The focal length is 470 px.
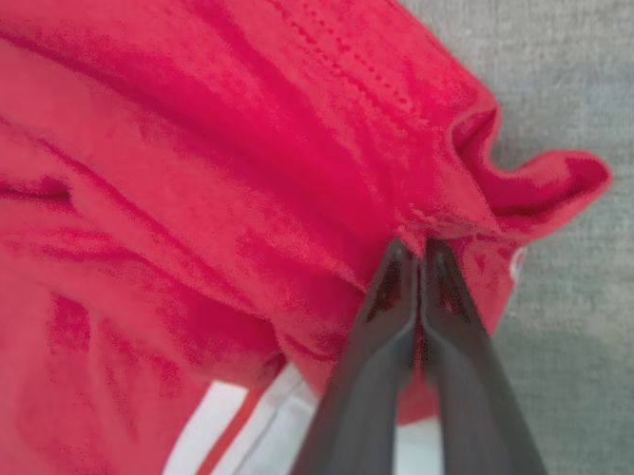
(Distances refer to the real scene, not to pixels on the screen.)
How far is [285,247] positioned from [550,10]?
0.07 m

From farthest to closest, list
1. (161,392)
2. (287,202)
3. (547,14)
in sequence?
(161,392), (287,202), (547,14)

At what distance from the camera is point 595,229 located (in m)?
0.09

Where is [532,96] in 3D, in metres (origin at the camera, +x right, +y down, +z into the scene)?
(0.042, -0.028, 0.085)

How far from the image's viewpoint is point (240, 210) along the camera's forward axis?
10.5cm

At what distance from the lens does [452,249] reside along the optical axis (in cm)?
9.0

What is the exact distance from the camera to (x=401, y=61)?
3.52 inches

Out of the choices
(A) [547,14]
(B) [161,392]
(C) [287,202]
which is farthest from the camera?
(B) [161,392]

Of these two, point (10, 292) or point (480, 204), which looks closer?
point (480, 204)

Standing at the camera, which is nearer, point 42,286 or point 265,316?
point 265,316

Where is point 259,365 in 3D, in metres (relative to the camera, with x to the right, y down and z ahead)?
(-0.012, 0.029, 0.111)

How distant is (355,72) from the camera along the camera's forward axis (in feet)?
0.30

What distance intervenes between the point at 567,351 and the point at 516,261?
2.4 cm

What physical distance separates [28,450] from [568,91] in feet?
0.57

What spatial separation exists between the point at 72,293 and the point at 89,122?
0.144ft

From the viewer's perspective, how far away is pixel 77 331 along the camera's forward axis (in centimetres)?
13.9

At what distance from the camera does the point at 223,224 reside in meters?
0.11

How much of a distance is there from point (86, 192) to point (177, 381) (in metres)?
0.05

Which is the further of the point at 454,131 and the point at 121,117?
the point at 121,117

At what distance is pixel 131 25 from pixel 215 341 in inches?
2.95

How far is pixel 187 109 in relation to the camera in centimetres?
11.0

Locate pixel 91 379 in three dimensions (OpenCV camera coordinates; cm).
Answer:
(-5.9, 3.8, 13.8)

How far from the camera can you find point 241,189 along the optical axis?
10.5cm
